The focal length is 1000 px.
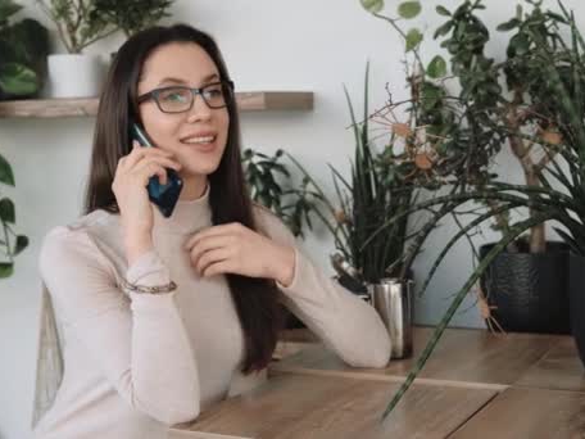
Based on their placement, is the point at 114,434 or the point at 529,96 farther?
the point at 529,96

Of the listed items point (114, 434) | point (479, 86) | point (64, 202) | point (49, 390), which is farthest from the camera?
point (64, 202)

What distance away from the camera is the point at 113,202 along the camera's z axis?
176cm

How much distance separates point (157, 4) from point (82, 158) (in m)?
0.55

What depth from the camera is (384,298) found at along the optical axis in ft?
6.11

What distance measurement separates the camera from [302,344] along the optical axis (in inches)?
79.0

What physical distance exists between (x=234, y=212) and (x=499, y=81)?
2.38 ft

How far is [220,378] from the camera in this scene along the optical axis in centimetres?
170

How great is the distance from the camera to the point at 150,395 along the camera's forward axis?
147 cm

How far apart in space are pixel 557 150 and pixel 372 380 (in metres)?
0.48

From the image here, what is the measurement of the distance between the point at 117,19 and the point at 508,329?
1.18 meters

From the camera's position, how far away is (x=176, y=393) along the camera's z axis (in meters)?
1.45

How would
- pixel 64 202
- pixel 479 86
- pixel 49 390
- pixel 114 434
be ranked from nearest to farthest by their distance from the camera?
pixel 114 434
pixel 479 86
pixel 49 390
pixel 64 202

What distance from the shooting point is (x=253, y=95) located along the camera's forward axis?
2263 millimetres

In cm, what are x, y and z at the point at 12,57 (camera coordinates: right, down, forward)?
(-72, -42, 257)

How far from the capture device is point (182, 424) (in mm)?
1434

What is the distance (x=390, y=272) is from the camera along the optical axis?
2041 millimetres

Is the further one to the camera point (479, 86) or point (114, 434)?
point (479, 86)

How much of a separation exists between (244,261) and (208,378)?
0.21 meters

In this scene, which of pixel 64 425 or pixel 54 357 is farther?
pixel 54 357

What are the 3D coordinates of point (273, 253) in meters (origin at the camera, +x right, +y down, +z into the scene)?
(-0.03, 0.06, 1.68)

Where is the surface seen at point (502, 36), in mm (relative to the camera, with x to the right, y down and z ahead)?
(458, -399, 2194)

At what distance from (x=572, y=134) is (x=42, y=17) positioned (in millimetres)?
1580
